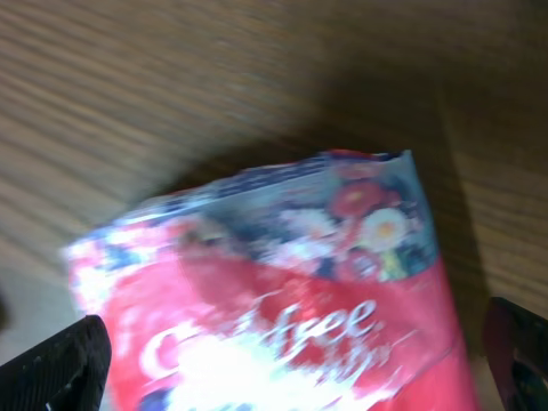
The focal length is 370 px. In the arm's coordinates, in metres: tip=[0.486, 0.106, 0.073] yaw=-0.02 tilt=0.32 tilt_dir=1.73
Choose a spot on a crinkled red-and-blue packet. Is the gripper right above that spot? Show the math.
Crinkled red-and-blue packet: at (263, 284)
Spot straight below the gripper: (288, 305)
Gap right in the picture ≈ -0.008 m
Gap up in the picture ≈ 0.006 m
Picture right, in the arm's axes = (cos(yaw), sin(yaw)) = (cos(-0.02), sin(-0.02)) = (1.000, -0.020)
Picture up, in the arm's axes = (-sin(yaw), cos(yaw)) = (0.020, 1.000)
Move = gap right × picture right + gap up × picture up = -0.008 × (1.000, -0.020) + 0.006 × (0.020, 1.000) = (-0.008, 0.006) m
New position = tip + move = (0.486, 0.106) + (-0.008, 0.006) = (0.478, 0.112) m
Length of the move = √((-0.008)² + 0.006²) = 0.010 m
Lined up (within 0.02 m)? 0.010 < 0.02, so yes
